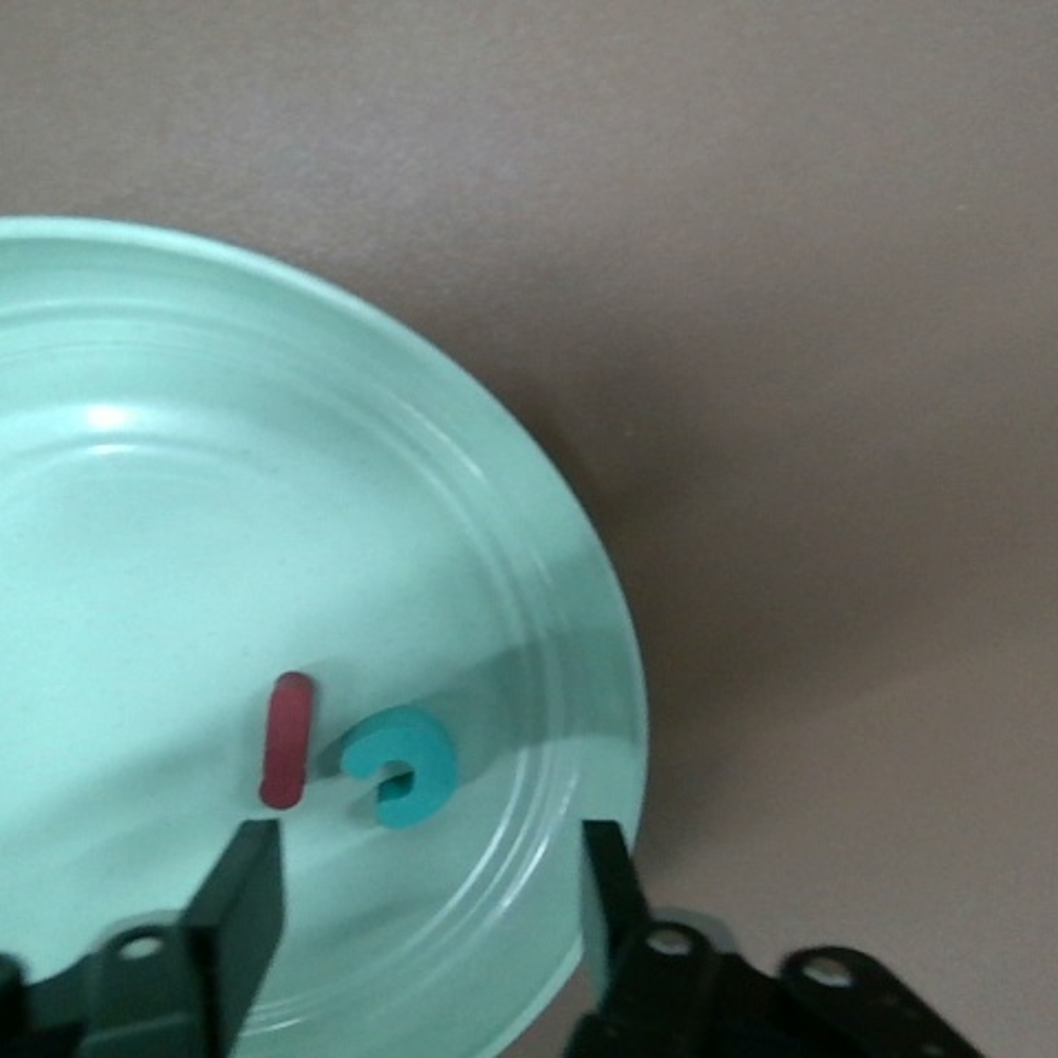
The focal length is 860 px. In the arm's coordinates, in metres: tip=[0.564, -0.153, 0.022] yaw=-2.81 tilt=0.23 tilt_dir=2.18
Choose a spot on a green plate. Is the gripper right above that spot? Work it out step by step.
Green plate: at (38, 441)
Going straight down, the gripper lands at: (428, 812)
Gap right in the image ≈ -0.069 m
Gap up in the image ≈ 0.080 m
Image right, in the arm's axes = (cos(yaw), sin(yaw)) = (cos(-2.81), sin(-2.81)) = (-0.946, -0.326)
Image up, in the arm's axes = (-sin(yaw), cos(yaw)) = (0.326, -0.946)
Move = gap right × image right + gap up × image up = -0.069 × (-0.946, -0.326) + 0.080 × (0.326, -0.946) = (0.091, -0.053) m
Goal = tip + move = (0.564, -0.153) + (0.091, -0.053) = (0.655, -0.206) m
Distance to move = √(0.091² + (-0.053)²) = 0.105 m
Lined up (within 0.02 m)? 0.105 ≥ 0.02, so no
